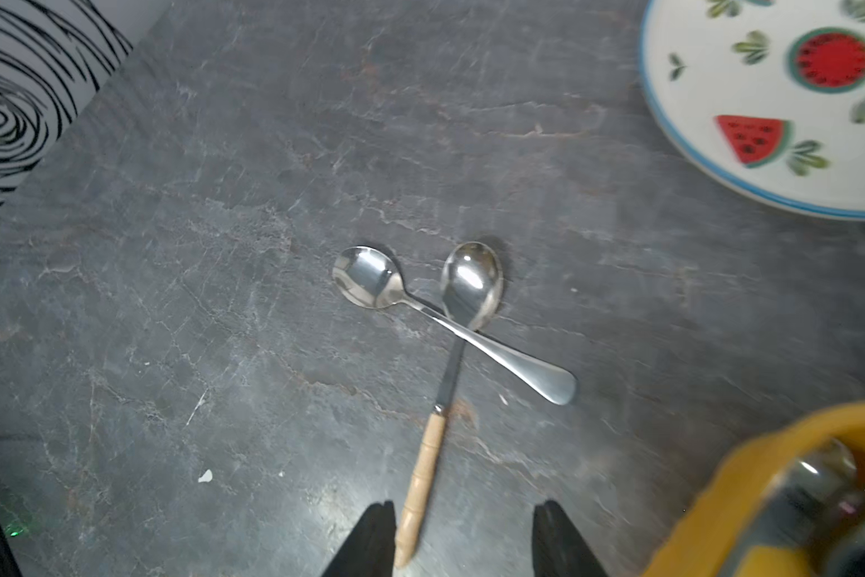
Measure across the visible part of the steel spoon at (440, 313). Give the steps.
True span ≈ 16.3 cm
Edge pixels: (336, 261), (575, 381)
Span in the image = sqrt((575 - 336)^2 + (381 - 261)^2) = 267 px
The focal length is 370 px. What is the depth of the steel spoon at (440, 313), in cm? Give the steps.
Depth = focal length * true span / span in the image = 370 * 16.3 / 267 = 22.6 cm
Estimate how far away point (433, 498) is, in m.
0.208
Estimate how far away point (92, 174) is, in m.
0.347
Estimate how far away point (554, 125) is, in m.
0.248
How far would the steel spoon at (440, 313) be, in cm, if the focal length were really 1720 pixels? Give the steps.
Depth = focal length * true span / span in the image = 1720 * 16.3 / 267 = 105.0 cm
